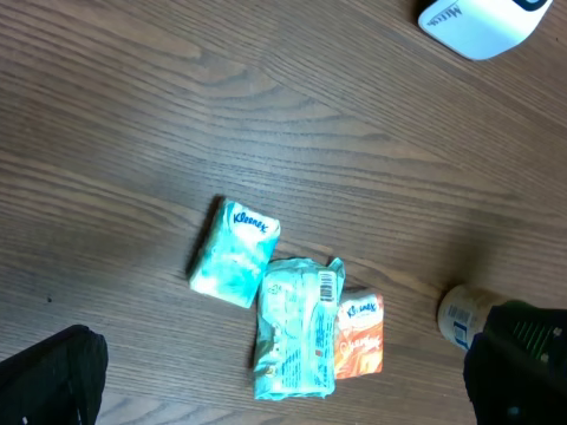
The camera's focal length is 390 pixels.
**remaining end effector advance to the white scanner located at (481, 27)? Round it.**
roughly 12in

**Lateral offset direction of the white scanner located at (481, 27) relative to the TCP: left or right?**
right

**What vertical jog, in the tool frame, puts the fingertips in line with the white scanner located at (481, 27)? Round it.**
3in up

